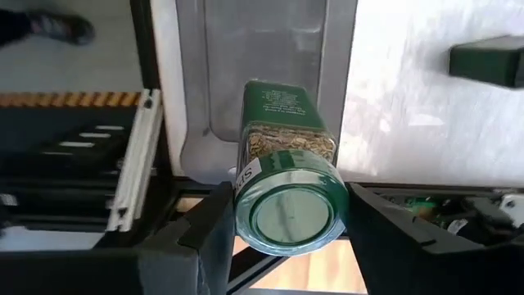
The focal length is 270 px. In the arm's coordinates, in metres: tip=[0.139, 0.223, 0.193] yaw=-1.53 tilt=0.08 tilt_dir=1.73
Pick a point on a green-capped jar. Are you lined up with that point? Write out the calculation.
Green-capped jar: pixel (288, 197)
Where the gripper would land: (291, 194)
Offset right in the picture ~ -0.002 m
Offset up in the picture ~ 0.008 m
Picture right, in the arm's axes = (cos(yaw), sin(yaw)) = (cos(-1.53), sin(-1.53)) = (0.041, -0.999)
Picture up, in the arm's axes = (-sin(yaw), cos(yaw)) = (0.999, 0.041)
Move = offset right * picture right + offset up * picture up = -0.002 * (0.041, -0.999) + 0.008 * (0.999, 0.041) = (0.008, 0.002) m
Target = tip + move = (0.139, 0.223) + (0.008, 0.002) = (0.147, 0.225) m
Distance to move = sqrt(0.008**2 + 0.002**2) = 0.008 m
Lined up (within 0.02 m)? 0.008 < 0.02, so yes
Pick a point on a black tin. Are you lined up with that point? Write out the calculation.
Black tin: pixel (491, 59)
Where the gripper would land: (291, 194)
Offset right in the picture ~ 0.164 m
Offset up in the picture ~ 0.046 m
Picture right, in the arm's axes = (cos(yaw), sin(yaw)) = (cos(-1.53), sin(-1.53)) = (0.041, -0.999)
Picture up, in the arm's axes = (-sin(yaw), cos(yaw)) = (0.999, 0.041)
Move = offset right * picture right + offset up * picture up = 0.164 * (0.041, -0.999) + 0.046 * (0.999, 0.041) = (0.053, -0.162) m
Target = tip + move = (0.139, 0.223) + (0.053, -0.162) = (0.192, 0.061) m
Distance to move = sqrt(0.053**2 + (-0.162)**2) = 0.170 m
Lined up (within 0.02 m)? 0.170 >= 0.02, so no
